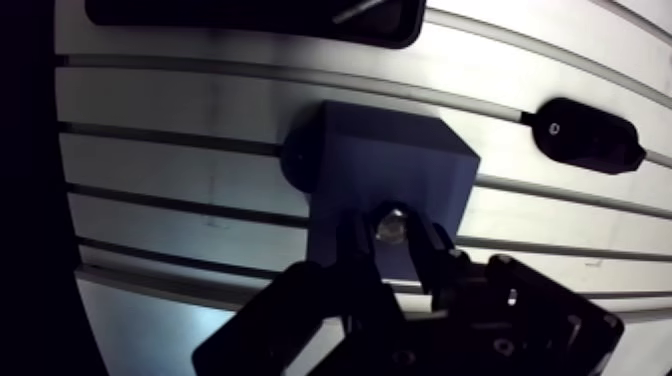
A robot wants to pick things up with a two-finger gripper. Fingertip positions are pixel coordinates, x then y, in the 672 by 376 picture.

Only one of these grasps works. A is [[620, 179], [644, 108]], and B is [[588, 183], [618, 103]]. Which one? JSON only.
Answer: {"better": "B", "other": "slips"}

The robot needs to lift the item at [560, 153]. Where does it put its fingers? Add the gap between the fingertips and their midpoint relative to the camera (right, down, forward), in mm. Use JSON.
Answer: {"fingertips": [[581, 190], [607, 94]], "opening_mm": 76, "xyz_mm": [199, -35, 226]}

